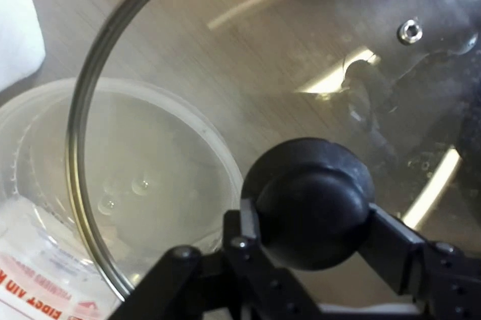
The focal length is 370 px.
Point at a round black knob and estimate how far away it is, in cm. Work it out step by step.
Pixel: (313, 201)
Edge pixels: (287, 141), (339, 263)
Apparent size = √((339 - 287)² + (263 - 141)²) = 133 px
Physical size ≈ 5.8 cm
Distance = focal length × physical size / apparent size = 370 × 5.8 / 133 = 16.1 cm
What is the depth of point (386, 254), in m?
0.14
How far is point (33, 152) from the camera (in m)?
0.39
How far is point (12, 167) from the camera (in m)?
0.38
